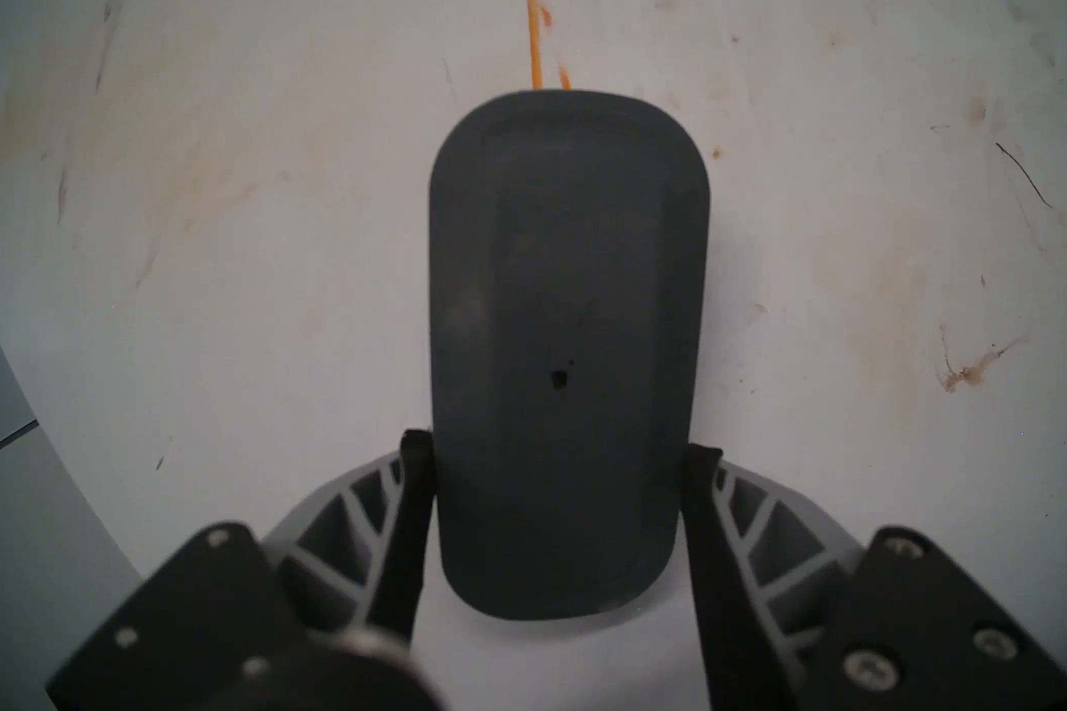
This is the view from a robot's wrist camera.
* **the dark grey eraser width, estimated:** 5.8cm
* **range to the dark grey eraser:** 10.0cm
